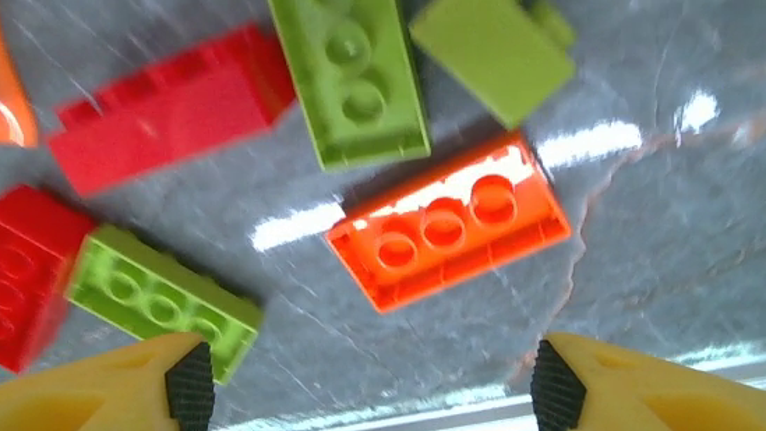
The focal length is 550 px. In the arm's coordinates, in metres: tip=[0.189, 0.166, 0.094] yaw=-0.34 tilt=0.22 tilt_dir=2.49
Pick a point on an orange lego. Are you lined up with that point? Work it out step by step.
Orange lego: pixel (449, 223)
Spot straight below the gripper: (421, 186)
Error right in the picture: about 0.009 m
Error up in the picture: about -0.013 m
Picture right, in the arm's axes = (cos(yaw), sin(yaw)) = (cos(-0.34), sin(-0.34)) = (0.943, -0.333)
Picture up, in the arm's axes = (-sin(yaw), cos(yaw)) = (0.333, 0.943)
Move = error right * picture right + error up * picture up = 0.009 * (0.943, -0.333) + (-0.013) * (0.333, 0.943) = (0.004, -0.015) m
Goal = tip + move = (0.189, 0.166) + (0.004, -0.015) = (0.193, 0.151) m
Distance to move = sqrt(0.004^2 + (-0.015)^2) = 0.016 m
Lined up (within 0.02 m)? 0.016 < 0.02, so yes
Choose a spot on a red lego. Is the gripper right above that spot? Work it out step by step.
Red lego: pixel (176, 108)
Spot straight below the gripper: (421, 186)
Error right in the picture: about -0.058 m
Error up in the picture: about 0.027 m
Picture right, in the arm's axes = (cos(yaw), sin(yaw)) = (cos(-0.34), sin(-0.34)) = (0.943, -0.333)
Picture up, in the arm's axes = (-sin(yaw), cos(yaw)) = (0.333, 0.943)
Move = error right * picture right + error up * picture up = -0.058 * (0.943, -0.333) + 0.027 * (0.333, 0.943) = (-0.046, 0.045) m
Goal = tip + move = (0.189, 0.166) + (-0.046, 0.045) = (0.143, 0.211) m
Distance to move = sqrt((-0.046)^2 + 0.045^2) = 0.064 m
Lined up (within 0.02 m)? 0.064 >= 0.02, so no
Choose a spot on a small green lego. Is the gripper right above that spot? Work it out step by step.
Small green lego: pixel (493, 41)
Spot straight below the gripper: (421, 186)
Error right in the picture: about 0.017 m
Error up in the picture: about 0.045 m
Picture right, in the arm's axes = (cos(yaw), sin(yaw)) = (cos(-0.34), sin(-0.34)) = (0.943, -0.333)
Picture up, in the arm's axes = (-sin(yaw), cos(yaw)) = (0.333, 0.943)
Move = error right * picture right + error up * picture up = 0.017 * (0.943, -0.333) + 0.045 * (0.333, 0.943) = (0.031, 0.037) m
Goal = tip + move = (0.189, 0.166) + (0.031, 0.037) = (0.220, 0.203) m
Distance to move = sqrt(0.031^2 + 0.037^2) = 0.048 m
Lined up (within 0.02 m)? 0.048 >= 0.02, so no
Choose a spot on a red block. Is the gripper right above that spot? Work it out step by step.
Red block: pixel (16, 275)
Spot straight below the gripper: (421, 186)
Error right in the picture: about -0.133 m
Error up in the picture: about -0.038 m
Picture right, in the arm's axes = (cos(yaw), sin(yaw)) = (cos(-0.34), sin(-0.34)) = (0.943, -0.333)
Picture up, in the arm's axes = (-sin(yaw), cos(yaw)) = (0.333, 0.943)
Move = error right * picture right + error up * picture up = -0.133 * (0.943, -0.333) + (-0.038) * (0.333, 0.943) = (-0.138, 0.008) m
Goal = tip + move = (0.189, 0.166) + (-0.138, 0.008) = (0.051, 0.174) m
Distance to move = sqrt((-0.138)^2 + 0.008^2) = 0.138 m
Lined up (within 0.02 m)? 0.138 >= 0.02, so no
